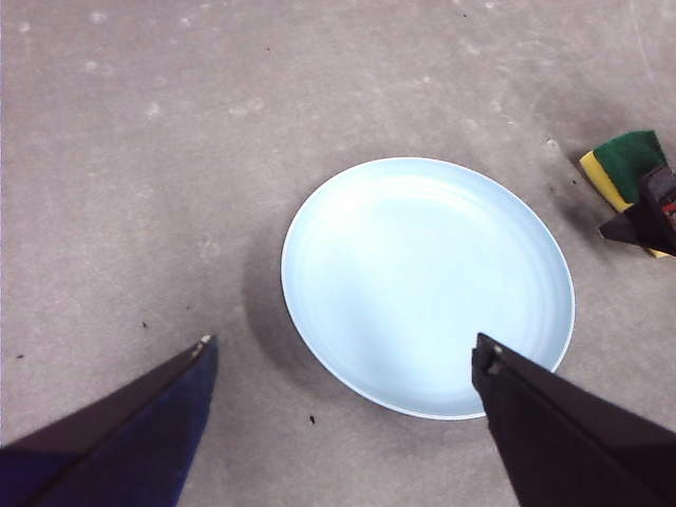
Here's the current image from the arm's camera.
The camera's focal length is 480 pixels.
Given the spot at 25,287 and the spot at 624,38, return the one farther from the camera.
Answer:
spot at 624,38
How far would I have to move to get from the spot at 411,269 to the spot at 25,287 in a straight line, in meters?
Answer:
0.261
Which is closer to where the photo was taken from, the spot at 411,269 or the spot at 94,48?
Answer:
spot at 411,269
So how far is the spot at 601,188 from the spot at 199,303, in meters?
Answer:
0.336
